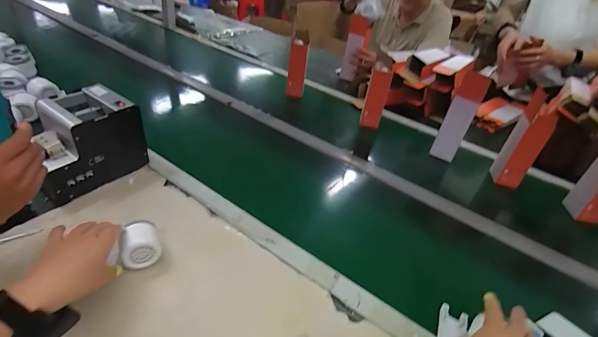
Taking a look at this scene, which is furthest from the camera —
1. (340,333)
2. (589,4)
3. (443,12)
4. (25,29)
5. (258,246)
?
(25,29)

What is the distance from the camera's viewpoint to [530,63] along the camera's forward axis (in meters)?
1.036

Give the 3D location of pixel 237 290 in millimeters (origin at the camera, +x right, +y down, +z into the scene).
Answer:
(-93, 185, 501)

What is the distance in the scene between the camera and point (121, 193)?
0.637 m

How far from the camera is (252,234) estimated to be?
591mm

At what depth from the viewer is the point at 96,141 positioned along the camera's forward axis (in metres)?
0.586

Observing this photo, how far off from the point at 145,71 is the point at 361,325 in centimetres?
116.5

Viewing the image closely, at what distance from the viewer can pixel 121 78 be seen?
52.07 inches

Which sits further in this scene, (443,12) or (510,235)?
(443,12)

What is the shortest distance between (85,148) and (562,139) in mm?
1143

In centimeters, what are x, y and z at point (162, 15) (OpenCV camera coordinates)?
(-63.6, -71.2, 153.7)

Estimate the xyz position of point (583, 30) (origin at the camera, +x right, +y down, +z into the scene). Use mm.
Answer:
(896, -432, 1040)

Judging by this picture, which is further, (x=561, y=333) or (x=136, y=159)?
(x=136, y=159)

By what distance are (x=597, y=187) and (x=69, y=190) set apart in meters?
1.048

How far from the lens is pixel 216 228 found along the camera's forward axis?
59.0 cm

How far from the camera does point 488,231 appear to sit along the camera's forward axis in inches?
27.97

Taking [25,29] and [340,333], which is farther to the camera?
[25,29]

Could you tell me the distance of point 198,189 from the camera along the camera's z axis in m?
0.659

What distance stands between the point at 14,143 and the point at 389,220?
41.68 inches

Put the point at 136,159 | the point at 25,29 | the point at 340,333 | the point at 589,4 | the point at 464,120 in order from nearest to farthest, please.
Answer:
the point at 340,333
the point at 136,159
the point at 464,120
the point at 589,4
the point at 25,29

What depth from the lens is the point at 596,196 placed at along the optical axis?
2.331 ft

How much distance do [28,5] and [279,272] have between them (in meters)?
1.635

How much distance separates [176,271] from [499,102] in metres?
1.194
